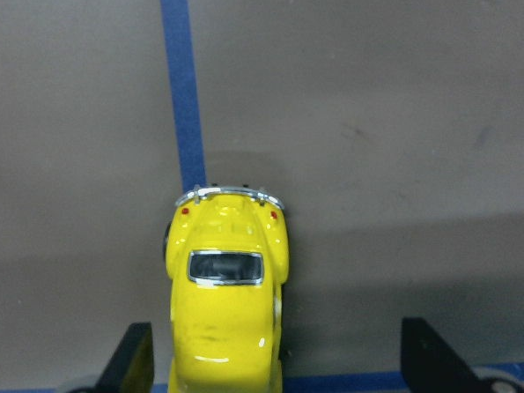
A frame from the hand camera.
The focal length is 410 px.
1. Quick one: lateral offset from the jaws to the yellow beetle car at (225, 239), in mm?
19 mm to the left
